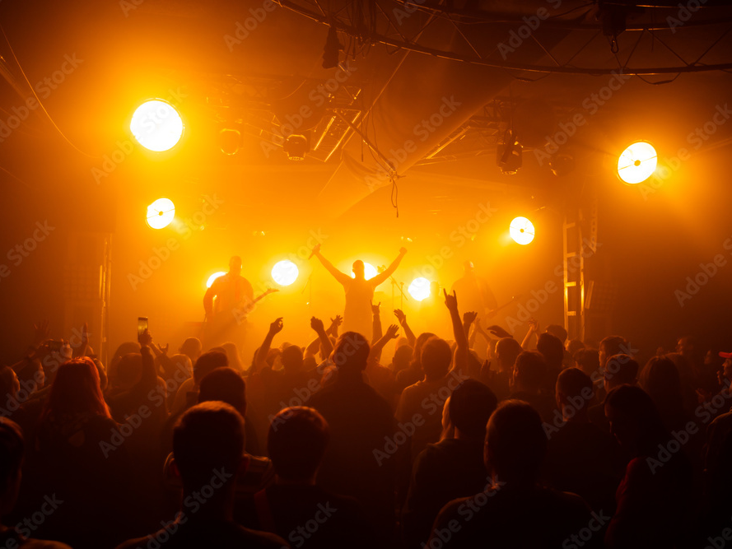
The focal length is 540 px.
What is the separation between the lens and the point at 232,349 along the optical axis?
5650mm

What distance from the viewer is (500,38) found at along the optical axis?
14.1 ft

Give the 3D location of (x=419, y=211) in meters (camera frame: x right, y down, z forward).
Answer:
(1.43, -1.70, 14.51)

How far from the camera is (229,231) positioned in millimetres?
14019

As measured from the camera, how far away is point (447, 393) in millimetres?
3376

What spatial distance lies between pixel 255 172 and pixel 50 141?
4863 mm

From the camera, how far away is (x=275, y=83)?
7.27 metres

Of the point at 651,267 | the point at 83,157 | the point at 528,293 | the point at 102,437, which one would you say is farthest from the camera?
the point at 528,293

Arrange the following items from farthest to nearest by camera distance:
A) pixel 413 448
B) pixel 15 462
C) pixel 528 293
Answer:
pixel 528 293
pixel 413 448
pixel 15 462

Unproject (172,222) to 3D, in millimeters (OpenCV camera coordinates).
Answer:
(-4739, -1270, 13090)

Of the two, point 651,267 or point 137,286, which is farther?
point 137,286

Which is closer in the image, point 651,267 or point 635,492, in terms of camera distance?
point 635,492

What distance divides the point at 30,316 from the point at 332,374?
654cm

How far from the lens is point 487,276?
13.8 m

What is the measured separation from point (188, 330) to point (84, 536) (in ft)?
31.4

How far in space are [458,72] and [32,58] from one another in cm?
420

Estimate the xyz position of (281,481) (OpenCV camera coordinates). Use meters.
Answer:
(-0.29, 0.72, 1.86)

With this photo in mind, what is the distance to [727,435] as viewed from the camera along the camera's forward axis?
2.85 meters

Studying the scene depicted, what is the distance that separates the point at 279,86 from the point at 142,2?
195cm

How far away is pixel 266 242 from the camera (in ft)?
47.0

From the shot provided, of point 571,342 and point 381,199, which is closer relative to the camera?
point 571,342

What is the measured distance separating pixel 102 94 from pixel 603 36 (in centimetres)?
611

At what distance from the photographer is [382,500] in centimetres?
280
